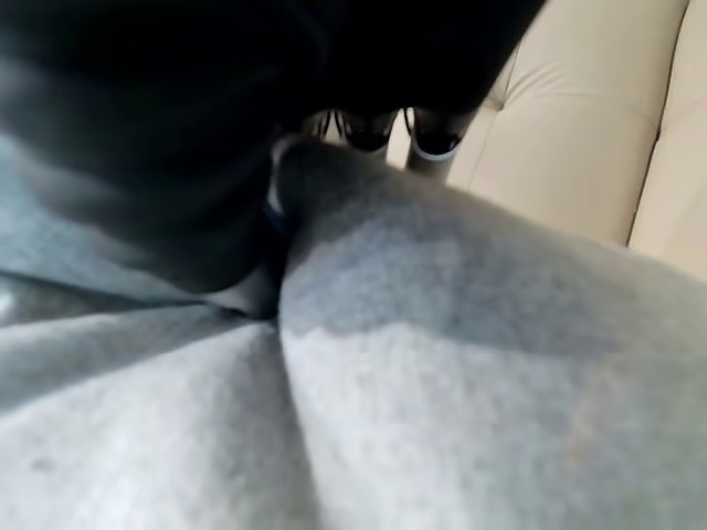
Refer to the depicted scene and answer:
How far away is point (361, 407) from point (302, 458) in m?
0.01

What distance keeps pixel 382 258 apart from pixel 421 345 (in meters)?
0.02

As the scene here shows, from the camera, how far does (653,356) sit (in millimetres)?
62

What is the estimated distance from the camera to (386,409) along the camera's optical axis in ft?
0.20

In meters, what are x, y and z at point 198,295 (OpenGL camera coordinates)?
(-0.033, -0.003, -0.084)

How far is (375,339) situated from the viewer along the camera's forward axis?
0.219 ft

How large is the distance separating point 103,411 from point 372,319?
0.06m

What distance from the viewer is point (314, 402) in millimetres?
69

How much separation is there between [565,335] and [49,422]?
100mm

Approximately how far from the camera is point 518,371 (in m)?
0.06

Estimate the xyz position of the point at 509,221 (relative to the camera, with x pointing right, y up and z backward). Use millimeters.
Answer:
(38, 13, -77)

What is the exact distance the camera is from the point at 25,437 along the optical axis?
6.6 cm

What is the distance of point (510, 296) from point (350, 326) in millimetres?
32

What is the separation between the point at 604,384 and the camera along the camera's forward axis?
6.0 centimetres

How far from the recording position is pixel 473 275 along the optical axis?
69 millimetres

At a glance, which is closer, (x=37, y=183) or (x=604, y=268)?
(x=37, y=183)

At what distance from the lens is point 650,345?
6.3 cm

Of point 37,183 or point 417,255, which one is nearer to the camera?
point 37,183

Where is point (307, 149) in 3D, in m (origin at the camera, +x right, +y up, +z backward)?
(-0.007, 0.034, -0.090)

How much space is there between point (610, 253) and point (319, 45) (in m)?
0.07
